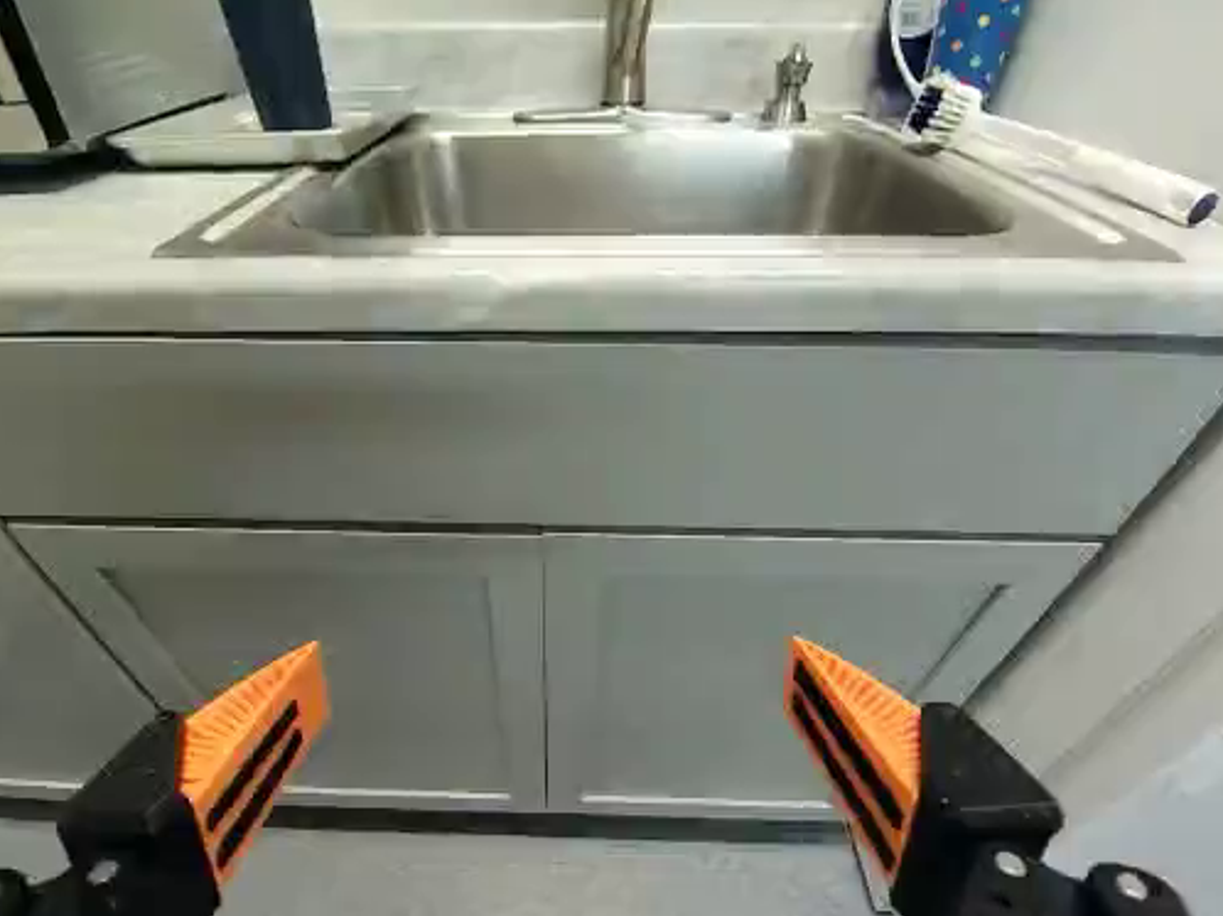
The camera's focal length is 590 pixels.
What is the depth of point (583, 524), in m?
0.48
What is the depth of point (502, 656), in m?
0.62
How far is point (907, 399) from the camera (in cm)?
39.1
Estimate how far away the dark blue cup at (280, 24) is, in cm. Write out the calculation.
Actual span ≈ 7.5 cm
Edges: (231, 34), (313, 19)
Span in pixels = √((313 - 231)² + (34 - 19)²) = 83 px
Depth = focal length · actual span / span in pixels = 590 · 7.5 / 83 = 53.3 cm
